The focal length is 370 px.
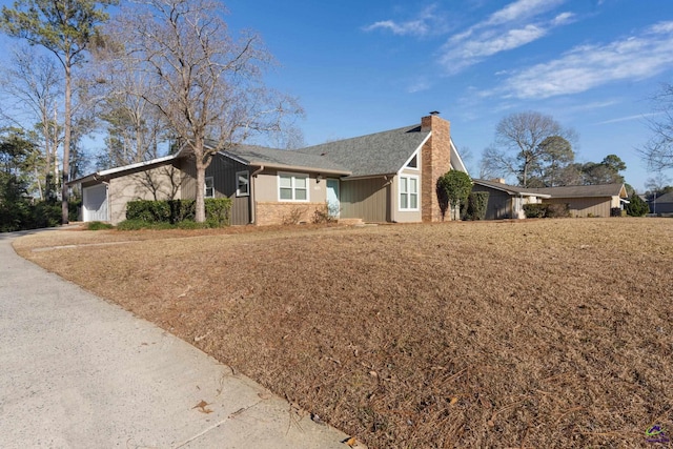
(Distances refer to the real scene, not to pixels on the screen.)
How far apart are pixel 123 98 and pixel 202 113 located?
7466 millimetres

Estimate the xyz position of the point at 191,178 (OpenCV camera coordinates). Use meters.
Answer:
(-7.61, -2.44, 19.59)

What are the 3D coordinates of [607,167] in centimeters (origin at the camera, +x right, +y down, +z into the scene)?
(4480, -940, 6156)

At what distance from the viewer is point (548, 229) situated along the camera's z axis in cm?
778

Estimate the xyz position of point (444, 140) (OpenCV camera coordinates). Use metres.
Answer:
(5.81, -4.54, 20.06)

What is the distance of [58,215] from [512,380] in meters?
28.2

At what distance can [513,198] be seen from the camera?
2802 centimetres

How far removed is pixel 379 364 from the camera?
3.00 metres

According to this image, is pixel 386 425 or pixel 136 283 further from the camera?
pixel 136 283

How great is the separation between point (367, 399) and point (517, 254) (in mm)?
3551

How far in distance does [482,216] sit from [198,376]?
22.3m

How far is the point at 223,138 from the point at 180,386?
13.7m

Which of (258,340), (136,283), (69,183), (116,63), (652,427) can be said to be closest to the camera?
(652,427)

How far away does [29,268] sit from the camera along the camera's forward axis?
729 cm

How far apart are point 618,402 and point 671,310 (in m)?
1.53

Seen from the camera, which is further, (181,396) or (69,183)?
(69,183)

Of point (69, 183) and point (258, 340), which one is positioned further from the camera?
point (69, 183)

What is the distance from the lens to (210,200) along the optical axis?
16109 mm

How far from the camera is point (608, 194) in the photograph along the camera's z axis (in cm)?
3344

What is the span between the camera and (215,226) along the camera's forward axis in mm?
15250

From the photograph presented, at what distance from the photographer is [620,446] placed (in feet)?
6.64

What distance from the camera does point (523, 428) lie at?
7.27 feet

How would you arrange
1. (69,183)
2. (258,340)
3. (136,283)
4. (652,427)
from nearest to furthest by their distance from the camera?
(652,427) < (258,340) < (136,283) < (69,183)
